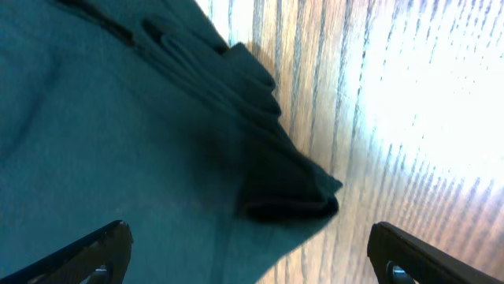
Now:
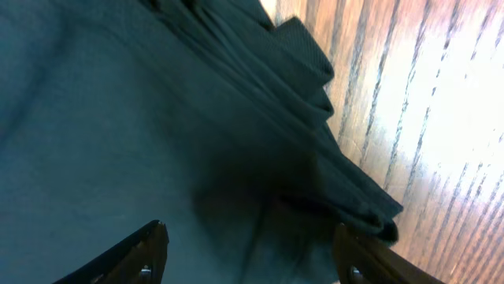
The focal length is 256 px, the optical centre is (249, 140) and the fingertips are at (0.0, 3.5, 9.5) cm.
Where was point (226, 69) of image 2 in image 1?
[191, 88]
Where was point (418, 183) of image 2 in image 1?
[356, 164]
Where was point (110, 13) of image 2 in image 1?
[91, 47]
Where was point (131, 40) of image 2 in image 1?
[112, 68]
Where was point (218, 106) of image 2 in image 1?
[188, 116]
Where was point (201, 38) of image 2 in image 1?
[169, 64]
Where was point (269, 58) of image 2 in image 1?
[224, 77]
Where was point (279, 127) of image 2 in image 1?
[239, 128]
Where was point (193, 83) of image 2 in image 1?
[166, 99]
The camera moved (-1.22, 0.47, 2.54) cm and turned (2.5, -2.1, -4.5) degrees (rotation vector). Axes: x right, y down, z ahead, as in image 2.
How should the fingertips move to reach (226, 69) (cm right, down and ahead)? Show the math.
Same point in image 1: (191, 88)
Lens distortion: small
Without the rotation = (191, 88) rotated by (-2.5, 2.1, 4.5) degrees = (205, 96)
Disparity in y = 96 - 69 = 27 px
Pixels from centre = 96 - 140 = -44 px
Depth = (focal length * move down - pixels from centre * move ahead) / disparity = (256 * 0.47 - (-44) * 2.54) / 27 = (120.32 - (-111.76)) / 27 = 232.08 / 27 = 8.6 cm
Right of the camera = (x - centre x) * depth / focal length = (226 - 249) * 8.6 / 256 = -0.8 cm
Down from the camera = (y - centre y) * depth / focal length = (69 - 140) * 8.6 / 256 = -2.4 cm
Offset = (right, down, depth) - fingertips = (-0.8, -2.4, 8.6) - (0.0, 3.5, 9.5) = (-0.8, -5.9, -0.9) cm
Is that point where the fingertips would close? no
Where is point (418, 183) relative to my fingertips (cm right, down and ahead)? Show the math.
Same point in image 1: (356, 164)
Lens distortion: small
Without the rotation = (356, 164) rotated by (-2.5, 2.1, 4.5) degrees = (365, 185)
Disparity in x = 365 - 418 = -53 px
Pixels from centre = 365 - 249 = 116 px
Depth = (focal length * move right - pixels from centre * move ahead) / disparity = (256 * (-1.22) - 116 * 2.54) / (-53) = (-312.32 - 294.64) / (-53) = -606.96 / (-53) = 11.5 cm
Right of the camera = (x - centre x) * depth / focal length = (418 - 249) * 11.5 / 256 = 7.6 cm
Down from the camera = (y - centre y) * depth / focal length = (183 - 140) * 11.5 / 256 = 1.9 cm
Offset = (right, down, depth) - fingertips = (7.6, 1.9, 11.5) - (0.0, 3.5, 9.5) = (7.6, -1.6, 2.0) cm
Is that point where the fingertips would close? no
